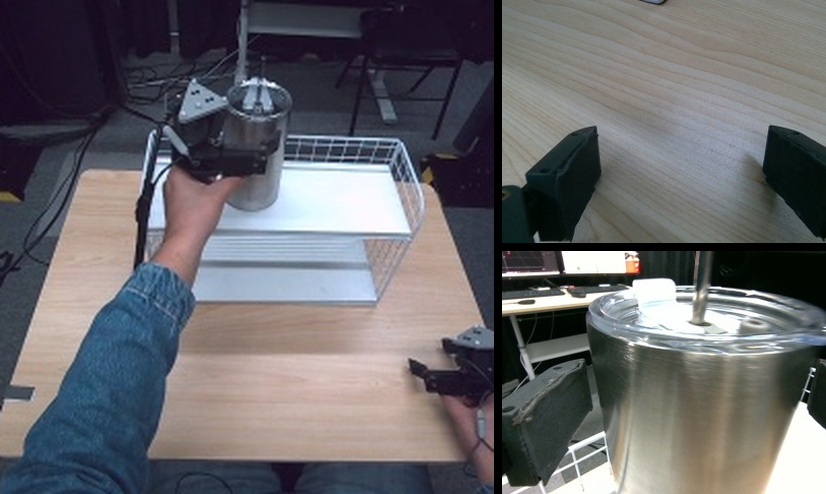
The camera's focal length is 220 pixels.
depth of the desk at (549,303): 1.29m
the surface at (570,337) camera range: 1.79m
the surface at (817,461) camera distance: 0.45m
the surface at (515,385) depth (from camera): 1.80m
the surface at (503,303) to the surface at (825,478) depth separation: 0.84m
the surface at (540,322) ↔ the desk at (549,303) distance: 0.51m
distance the surface at (570,337) to the surface at (813,471): 1.78m
the surface at (813,471) z-depth: 0.43m
